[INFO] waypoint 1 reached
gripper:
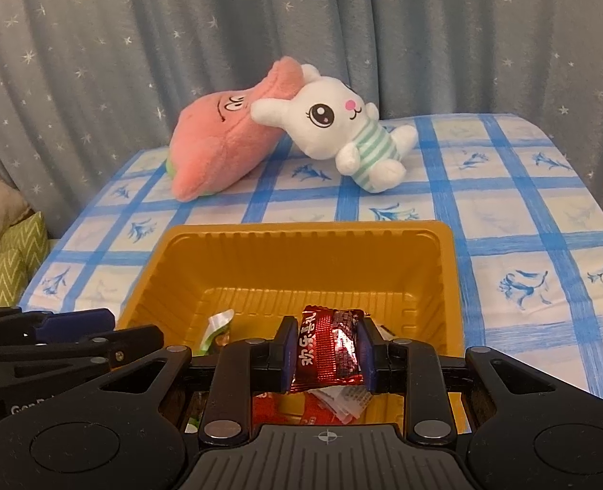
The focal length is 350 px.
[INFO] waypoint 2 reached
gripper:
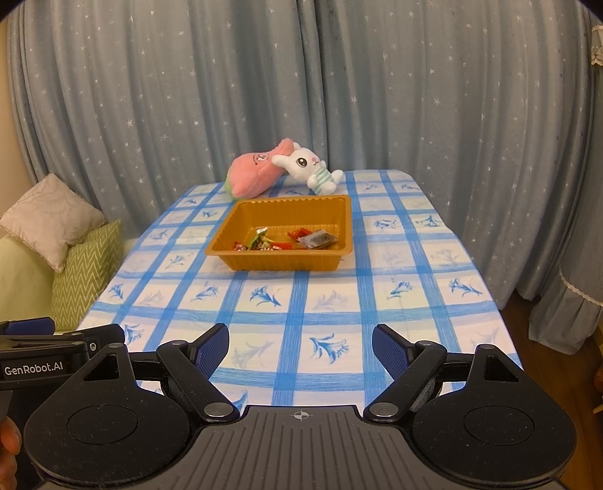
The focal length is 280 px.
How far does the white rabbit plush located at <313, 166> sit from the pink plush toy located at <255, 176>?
16.4 cm
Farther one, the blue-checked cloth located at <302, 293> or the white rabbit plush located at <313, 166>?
The white rabbit plush
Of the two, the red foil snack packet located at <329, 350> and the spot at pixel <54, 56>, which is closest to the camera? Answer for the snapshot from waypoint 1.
The red foil snack packet located at <329, 350>
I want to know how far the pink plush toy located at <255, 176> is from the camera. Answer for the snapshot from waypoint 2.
76.2 cm
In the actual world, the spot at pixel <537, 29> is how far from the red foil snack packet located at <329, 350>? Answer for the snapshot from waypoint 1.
67.9 cm
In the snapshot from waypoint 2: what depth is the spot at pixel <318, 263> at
51.0 cm
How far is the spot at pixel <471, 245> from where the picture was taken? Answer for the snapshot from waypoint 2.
120.0 cm
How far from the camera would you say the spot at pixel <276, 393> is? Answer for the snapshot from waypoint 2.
33.5 cm
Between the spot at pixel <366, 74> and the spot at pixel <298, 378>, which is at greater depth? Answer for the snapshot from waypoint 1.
The spot at pixel <366, 74>
